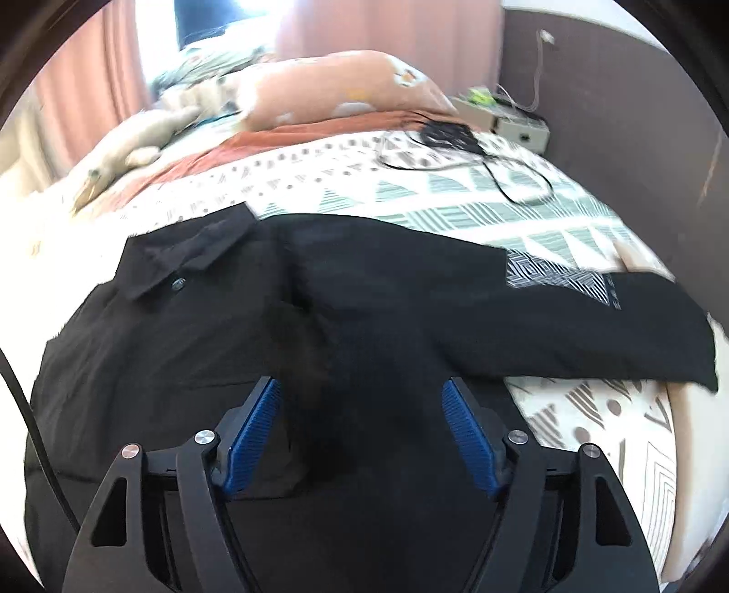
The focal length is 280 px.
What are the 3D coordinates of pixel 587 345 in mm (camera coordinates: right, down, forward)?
(184, 30, 177)

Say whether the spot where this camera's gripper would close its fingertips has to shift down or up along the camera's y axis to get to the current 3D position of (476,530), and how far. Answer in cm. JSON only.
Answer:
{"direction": "down", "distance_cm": 9.1}

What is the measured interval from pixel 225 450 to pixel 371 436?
4.87 inches

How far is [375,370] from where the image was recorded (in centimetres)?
19.7

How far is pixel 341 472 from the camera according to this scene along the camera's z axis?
0.530ft

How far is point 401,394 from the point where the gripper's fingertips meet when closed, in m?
0.07

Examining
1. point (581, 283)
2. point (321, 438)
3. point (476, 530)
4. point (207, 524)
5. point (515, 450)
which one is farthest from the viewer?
point (581, 283)

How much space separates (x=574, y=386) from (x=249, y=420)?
0.22 meters

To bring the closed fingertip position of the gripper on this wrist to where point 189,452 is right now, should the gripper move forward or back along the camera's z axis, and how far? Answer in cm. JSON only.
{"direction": "back", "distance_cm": 6.9}

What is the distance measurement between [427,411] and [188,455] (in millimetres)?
151

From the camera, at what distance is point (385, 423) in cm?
17.6

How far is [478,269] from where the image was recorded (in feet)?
0.82

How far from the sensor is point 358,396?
0.617ft

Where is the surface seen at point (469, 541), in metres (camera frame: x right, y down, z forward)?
(0.063, 0.132, 0.115)

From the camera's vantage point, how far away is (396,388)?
0.616 ft

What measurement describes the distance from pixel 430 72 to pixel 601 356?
57.18 inches

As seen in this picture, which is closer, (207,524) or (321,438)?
(207,524)

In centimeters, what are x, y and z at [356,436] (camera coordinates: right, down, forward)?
(-0.2, 8.2, 17.3)

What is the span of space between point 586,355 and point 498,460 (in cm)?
18.0

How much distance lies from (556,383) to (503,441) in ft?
0.50

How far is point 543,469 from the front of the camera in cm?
5.5

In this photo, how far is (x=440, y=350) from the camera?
20.0 cm

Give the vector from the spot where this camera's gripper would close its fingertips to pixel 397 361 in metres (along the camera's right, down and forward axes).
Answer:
(0.026, 0.000, 0.070)

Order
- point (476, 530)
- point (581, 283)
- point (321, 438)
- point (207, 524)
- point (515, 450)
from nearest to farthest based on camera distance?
point (207, 524)
point (515, 450)
point (476, 530)
point (321, 438)
point (581, 283)

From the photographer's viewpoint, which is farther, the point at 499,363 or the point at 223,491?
the point at 499,363

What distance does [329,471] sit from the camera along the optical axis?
6.38 inches
